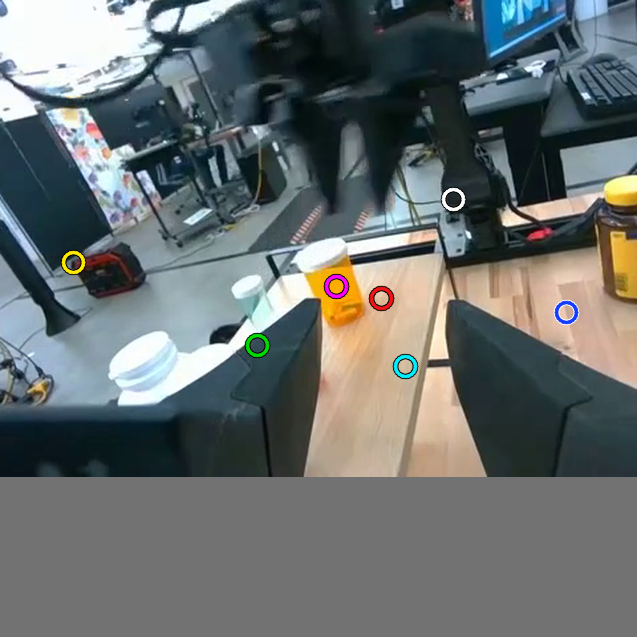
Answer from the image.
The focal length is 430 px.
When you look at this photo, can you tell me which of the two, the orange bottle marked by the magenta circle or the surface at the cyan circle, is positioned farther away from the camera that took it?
the orange bottle marked by the magenta circle
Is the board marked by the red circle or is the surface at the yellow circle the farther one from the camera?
the surface at the yellow circle
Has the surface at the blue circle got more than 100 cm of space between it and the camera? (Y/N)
N
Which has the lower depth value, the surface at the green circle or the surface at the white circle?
the surface at the green circle
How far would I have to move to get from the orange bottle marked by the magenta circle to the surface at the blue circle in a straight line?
approximately 30.5 cm
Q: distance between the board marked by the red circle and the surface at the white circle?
approximately 27.7 cm
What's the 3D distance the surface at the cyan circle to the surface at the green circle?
approximately 24.0 cm
